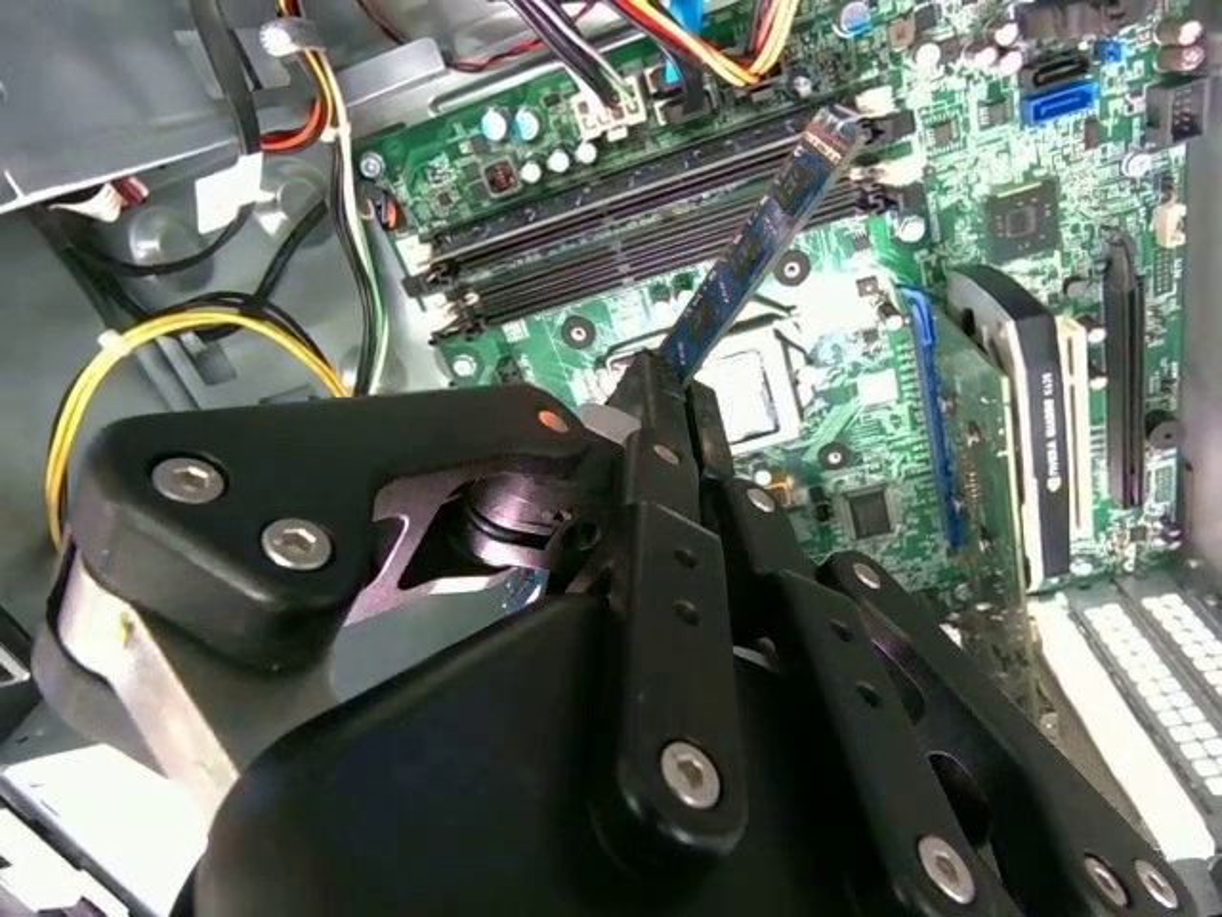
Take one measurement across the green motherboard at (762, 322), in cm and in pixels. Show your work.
True size: about 24.9 cm
Endpoints: (434, 322), (1180, 322)
Size in the image = 1180 - 434 = 746 px
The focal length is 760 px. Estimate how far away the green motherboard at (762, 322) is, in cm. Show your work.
Depth = focal length * true size / size in the image = 760 * 24.9 / 746 = 25.4 cm
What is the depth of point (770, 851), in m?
0.070
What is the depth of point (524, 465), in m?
0.108
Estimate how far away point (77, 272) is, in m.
0.260
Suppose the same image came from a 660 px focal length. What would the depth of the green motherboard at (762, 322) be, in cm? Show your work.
Depth = focal length * true size / size in the image = 660 * 24.9 / 746 = 22.0 cm
